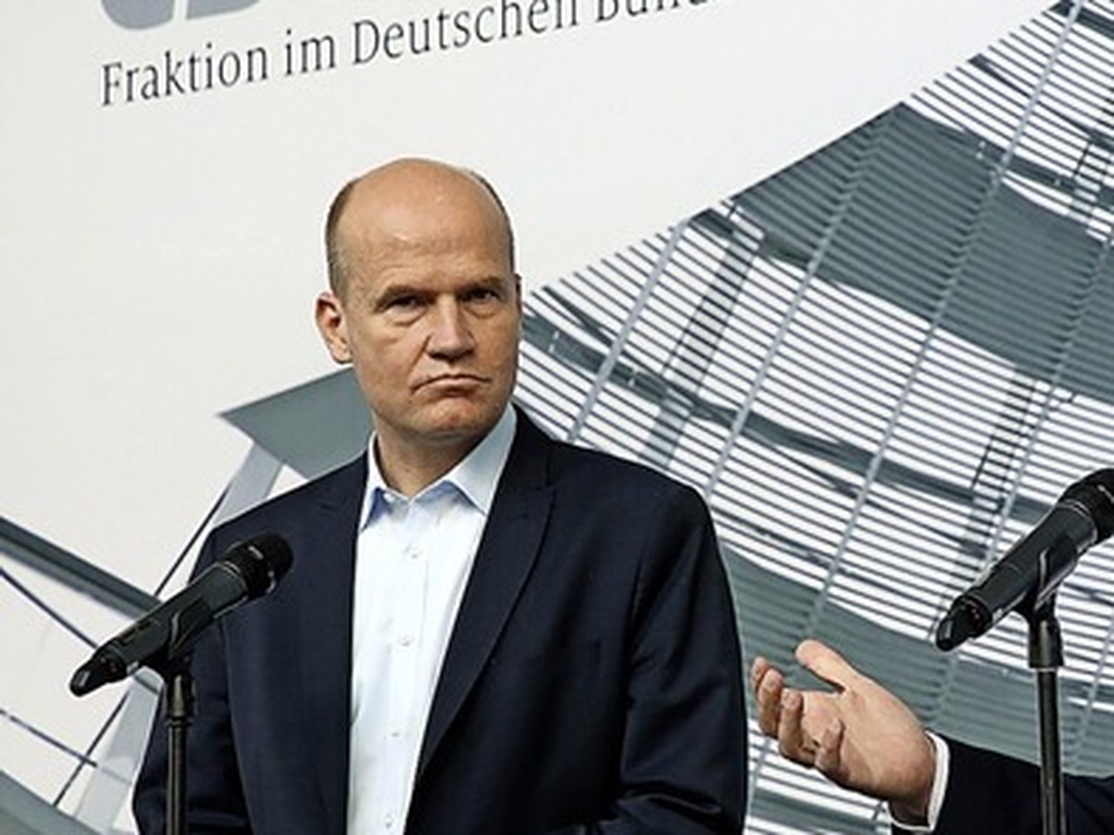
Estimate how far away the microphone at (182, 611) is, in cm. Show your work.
Opposite edges: (80, 697), (287, 541)
Physical size across the line of sight ≈ 28.2 cm
Size in the image = √((287 − 80)² + (697 − 541)²) = 259 px
Focal length ≈ 2610 px
Depth = focal length × physical size / size in the image = 2610 × 28.2 / 259 = 284.2 cm
